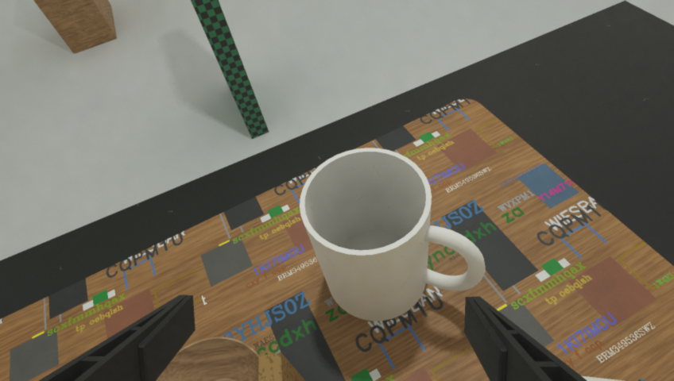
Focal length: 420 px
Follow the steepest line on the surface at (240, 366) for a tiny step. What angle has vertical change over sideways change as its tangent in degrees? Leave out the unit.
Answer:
49
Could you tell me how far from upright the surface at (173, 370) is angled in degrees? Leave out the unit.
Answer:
34
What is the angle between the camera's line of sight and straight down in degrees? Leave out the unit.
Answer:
38
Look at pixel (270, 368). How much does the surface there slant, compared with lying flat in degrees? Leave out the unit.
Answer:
0
